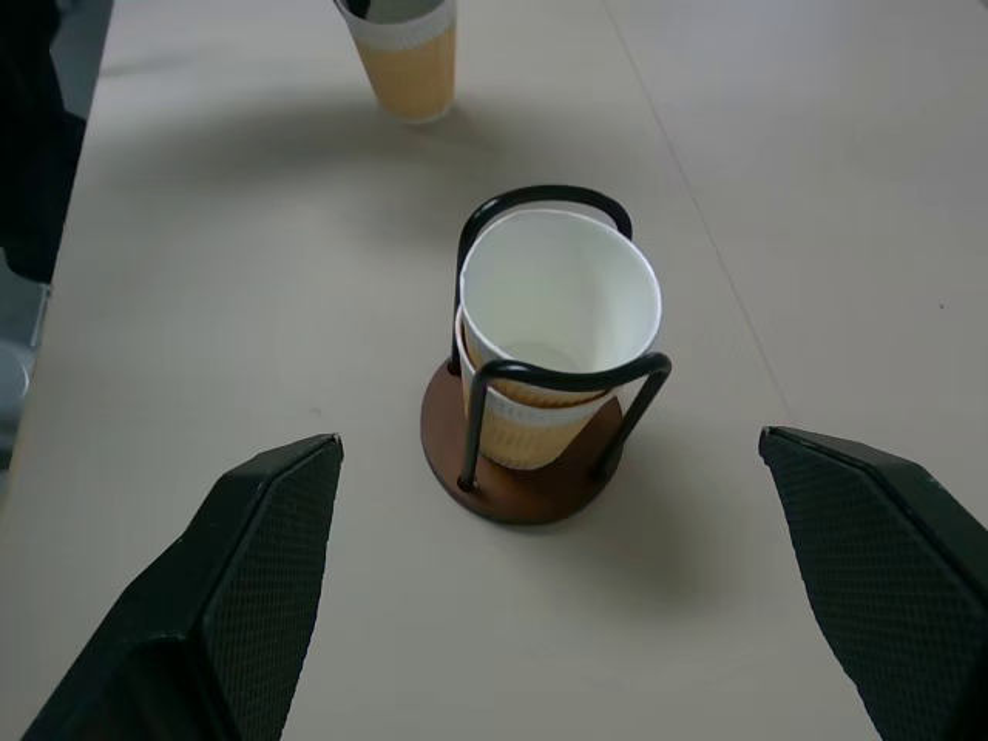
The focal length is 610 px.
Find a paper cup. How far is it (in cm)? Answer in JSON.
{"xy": [561, 294], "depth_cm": 25.5}
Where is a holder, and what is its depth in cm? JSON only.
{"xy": [496, 493], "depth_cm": 27.7}
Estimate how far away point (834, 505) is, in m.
0.083
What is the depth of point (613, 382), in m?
0.190
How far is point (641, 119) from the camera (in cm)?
43.3
